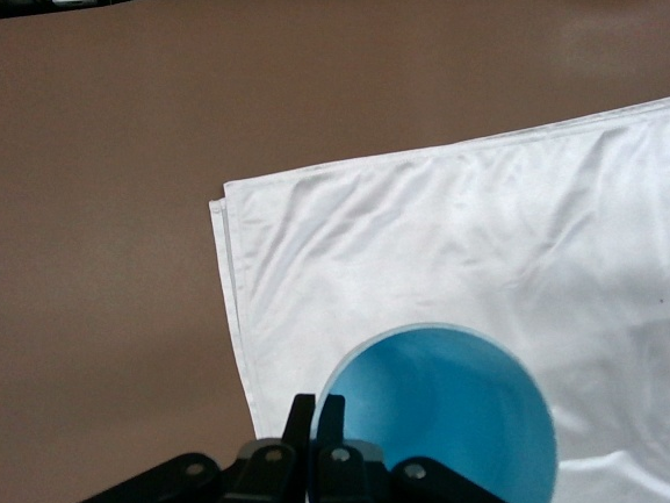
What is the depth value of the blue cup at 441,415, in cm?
Approx. 20 centimetres
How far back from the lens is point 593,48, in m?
Approx. 0.46 metres
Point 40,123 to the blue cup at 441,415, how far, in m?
Approx. 0.46 metres
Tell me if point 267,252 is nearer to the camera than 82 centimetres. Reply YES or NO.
YES
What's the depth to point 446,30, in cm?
Approx. 46 centimetres
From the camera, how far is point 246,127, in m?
Approx. 0.45 metres
